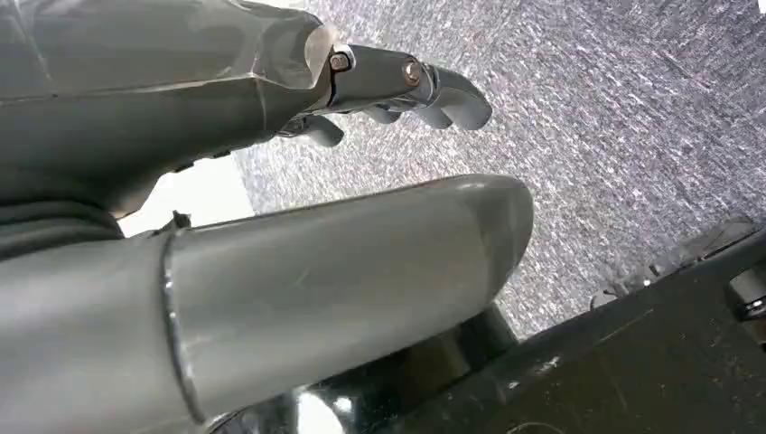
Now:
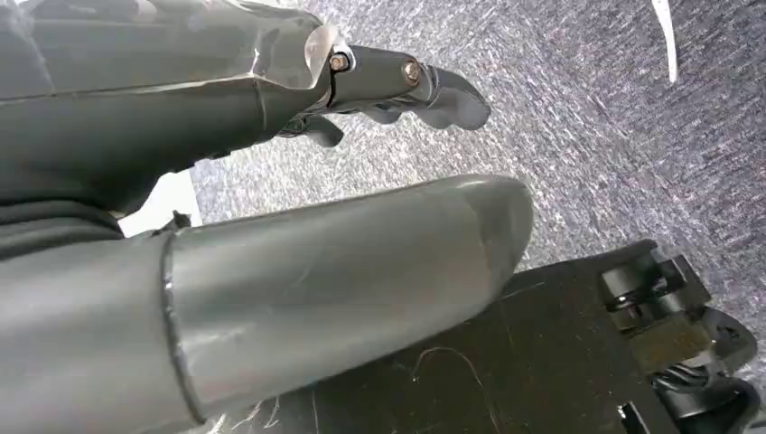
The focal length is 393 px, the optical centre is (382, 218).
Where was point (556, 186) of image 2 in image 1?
[629, 159]
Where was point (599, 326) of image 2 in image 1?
[744, 362]
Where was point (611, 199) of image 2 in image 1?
[701, 164]
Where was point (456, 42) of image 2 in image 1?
[491, 23]
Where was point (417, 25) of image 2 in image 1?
[446, 15]
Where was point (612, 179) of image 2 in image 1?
[699, 141]
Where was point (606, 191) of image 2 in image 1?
[693, 155]
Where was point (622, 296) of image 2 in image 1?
[758, 300]
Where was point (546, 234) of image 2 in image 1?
[624, 214]
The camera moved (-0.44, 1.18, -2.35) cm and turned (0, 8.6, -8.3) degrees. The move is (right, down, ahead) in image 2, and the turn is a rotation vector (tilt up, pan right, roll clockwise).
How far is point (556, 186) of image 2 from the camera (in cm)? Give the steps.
Same point in image 1: (629, 159)
Lens distortion: small
Without the rotation = (629, 159) rotated by (0, -8.6, 8.3) degrees = (559, 193)
Disparity in y = 193 − 186 = 7 px, too small to triangulate
Estimated depth ≈ 57.2 cm
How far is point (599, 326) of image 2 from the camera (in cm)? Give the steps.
Same point in image 1: (744, 362)
Lens distortion: small
Without the rotation = (744, 362) rotated by (0, -8.6, 8.3) degrees = (627, 388)
Disparity in y = 388 − 326 = 62 px
Pixels from centre = 388 − 218 = 170 px
Depth = (focal length × move down − pixels from centre × move ahead) ÷ disparity = (393 × 1.18 − 170 × (-2.35)) ÷ 62 = (463.74 − (-399.5)) ÷ 62 = 863.24 ÷ 62 = 13.9 cm
